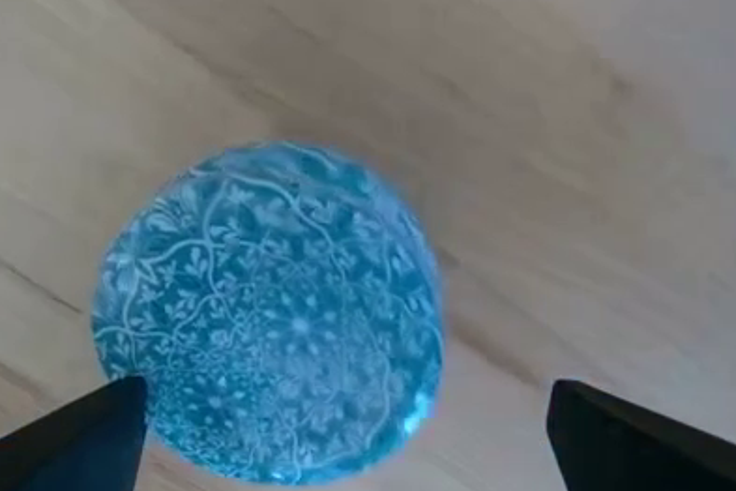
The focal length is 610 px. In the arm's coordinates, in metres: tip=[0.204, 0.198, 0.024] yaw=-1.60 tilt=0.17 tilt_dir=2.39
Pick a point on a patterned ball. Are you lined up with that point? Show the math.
Patterned ball: at (268, 313)
Going straight down, the gripper lands at: (356, 406)
Gap right in the image: about -0.015 m
Gap up in the image: about 0.021 m
Image right, in the arm's axes = (cos(yaw), sin(yaw)) = (cos(-1.60), sin(-1.60)) = (-0.029, -1.000)
Image up, in the arm's axes = (-sin(yaw), cos(yaw)) = (1.000, -0.029)
Move = gap right * image right + gap up * image up = -0.015 * (-0.029, -1.000) + 0.021 * (1.000, -0.029) = (0.021, 0.014) m
Target = tip + move = (0.204, 0.198) + (0.021, 0.014) = (0.225, 0.212) m
Length of the move = sqrt(0.021^2 + 0.014^2) = 0.025 m
Lined up (within 0.02 m)? 0.025 >= 0.02, so no
